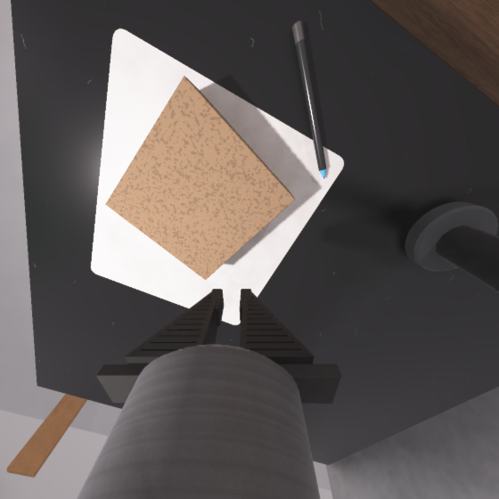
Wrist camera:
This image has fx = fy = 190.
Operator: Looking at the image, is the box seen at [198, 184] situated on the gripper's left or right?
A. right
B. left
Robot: B. left
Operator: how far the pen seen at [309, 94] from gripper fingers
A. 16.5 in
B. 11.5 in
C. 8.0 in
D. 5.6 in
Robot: C. 8.0 in
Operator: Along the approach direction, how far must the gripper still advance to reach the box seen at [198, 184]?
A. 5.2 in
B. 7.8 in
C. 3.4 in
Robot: C. 3.4 in
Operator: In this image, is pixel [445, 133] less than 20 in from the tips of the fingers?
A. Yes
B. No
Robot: A. Yes
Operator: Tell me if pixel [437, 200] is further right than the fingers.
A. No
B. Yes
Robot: B. Yes
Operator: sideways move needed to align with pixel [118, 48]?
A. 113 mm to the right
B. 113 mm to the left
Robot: B. 113 mm to the left
